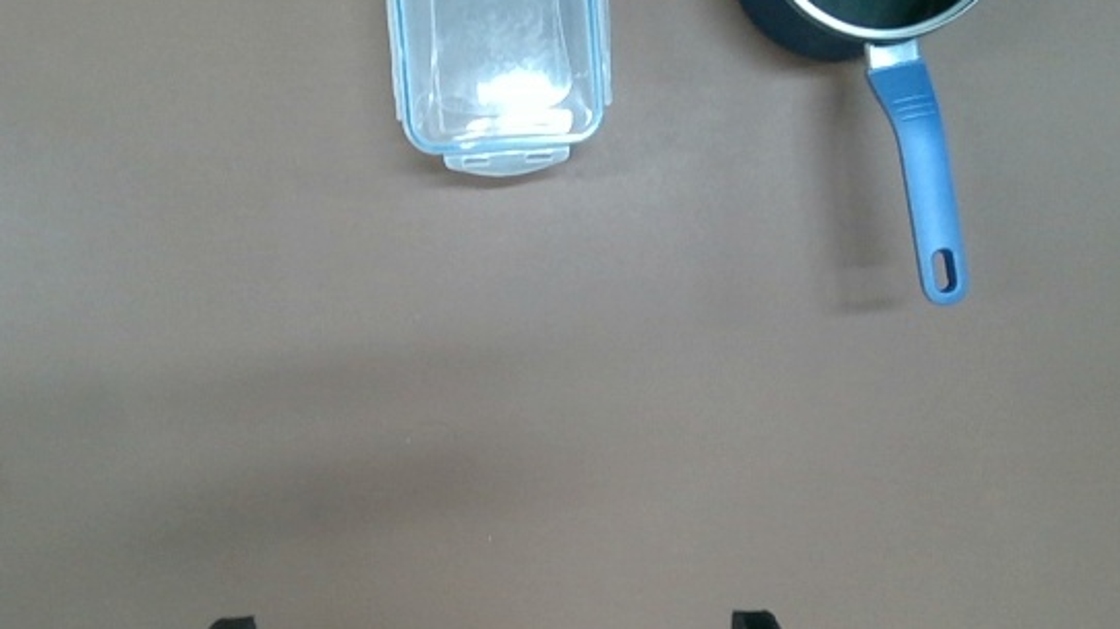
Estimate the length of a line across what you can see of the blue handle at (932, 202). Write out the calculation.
Physical span ≈ 16.0 cm
Endpoints: (896, 64), (957, 299)
Apparent span = √((957 - 896)² + (299 - 64)²) = 243 px
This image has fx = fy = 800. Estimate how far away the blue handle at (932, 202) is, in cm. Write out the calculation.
Depth = focal length × physical span / apparent span = 800 × 16.0 / 243 = 52.7 cm
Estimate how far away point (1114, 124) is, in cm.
60.2
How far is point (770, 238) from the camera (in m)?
0.603
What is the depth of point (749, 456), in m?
0.620
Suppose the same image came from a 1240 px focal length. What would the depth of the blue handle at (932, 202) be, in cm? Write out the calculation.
Depth = focal length × physical span / apparent span = 1240 × 16.0 / 243 = 81.6 cm
